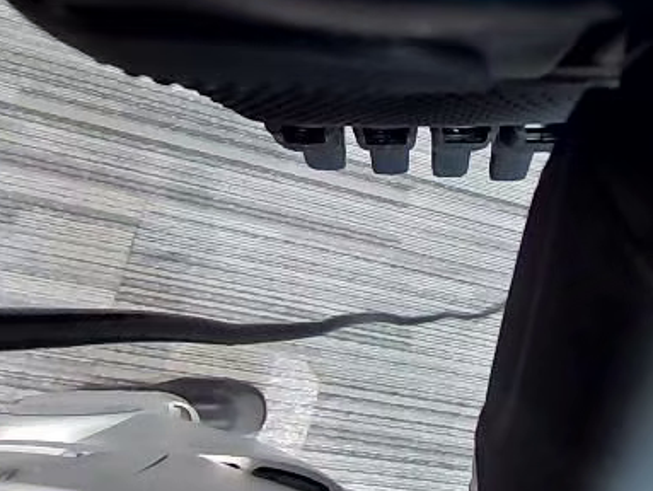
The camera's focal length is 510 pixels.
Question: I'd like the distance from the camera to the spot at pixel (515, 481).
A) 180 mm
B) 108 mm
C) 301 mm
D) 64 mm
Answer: D

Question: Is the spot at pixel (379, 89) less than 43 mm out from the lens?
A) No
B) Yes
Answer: A

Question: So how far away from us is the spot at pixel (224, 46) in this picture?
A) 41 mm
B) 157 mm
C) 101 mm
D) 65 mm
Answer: D

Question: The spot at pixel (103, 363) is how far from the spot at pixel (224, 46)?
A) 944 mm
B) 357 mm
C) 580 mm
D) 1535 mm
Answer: C

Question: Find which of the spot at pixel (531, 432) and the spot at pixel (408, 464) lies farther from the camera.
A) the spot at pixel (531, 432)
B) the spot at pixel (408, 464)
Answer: B

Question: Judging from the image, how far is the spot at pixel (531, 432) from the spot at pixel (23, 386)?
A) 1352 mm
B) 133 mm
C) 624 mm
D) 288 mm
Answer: C

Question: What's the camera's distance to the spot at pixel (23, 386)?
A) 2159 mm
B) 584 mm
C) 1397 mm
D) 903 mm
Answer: B

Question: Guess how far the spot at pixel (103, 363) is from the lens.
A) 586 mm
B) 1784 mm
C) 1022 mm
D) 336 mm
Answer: A

